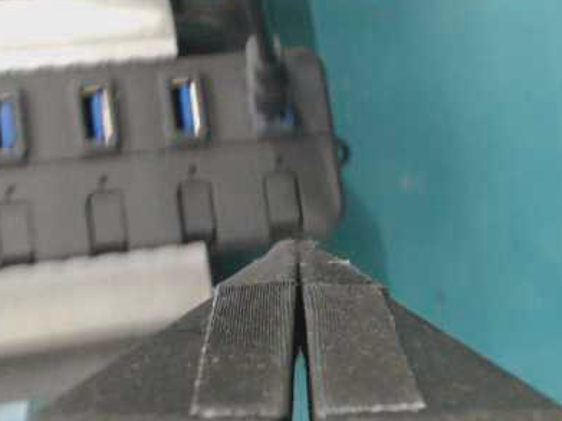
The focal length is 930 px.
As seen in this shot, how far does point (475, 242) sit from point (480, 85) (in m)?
0.049

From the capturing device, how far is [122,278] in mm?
211

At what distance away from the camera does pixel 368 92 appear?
0.932ft

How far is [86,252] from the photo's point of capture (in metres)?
0.211

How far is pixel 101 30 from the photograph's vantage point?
222mm

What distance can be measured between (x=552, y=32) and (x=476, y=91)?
0.032m

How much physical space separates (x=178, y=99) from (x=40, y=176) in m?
0.036

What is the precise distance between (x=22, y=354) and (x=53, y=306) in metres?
0.013

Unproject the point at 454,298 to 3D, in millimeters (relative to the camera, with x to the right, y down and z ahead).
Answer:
(52, 26, 275)

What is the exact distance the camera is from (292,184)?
22.0cm

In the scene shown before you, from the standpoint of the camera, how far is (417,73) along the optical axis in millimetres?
287

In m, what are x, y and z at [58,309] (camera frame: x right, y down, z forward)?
(-0.050, 0.022, 0.208)

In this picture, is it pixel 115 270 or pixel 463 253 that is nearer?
pixel 115 270

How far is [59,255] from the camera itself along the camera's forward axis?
0.210 metres

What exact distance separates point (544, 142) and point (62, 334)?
15.9 centimetres

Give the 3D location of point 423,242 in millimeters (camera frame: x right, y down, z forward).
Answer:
(42, 9, 277)

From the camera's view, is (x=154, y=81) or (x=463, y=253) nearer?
(x=154, y=81)

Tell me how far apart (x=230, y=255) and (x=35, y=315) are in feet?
0.155

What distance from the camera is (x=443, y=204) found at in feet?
0.919

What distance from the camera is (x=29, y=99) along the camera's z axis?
21.6 centimetres

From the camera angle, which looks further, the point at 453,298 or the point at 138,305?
the point at 453,298
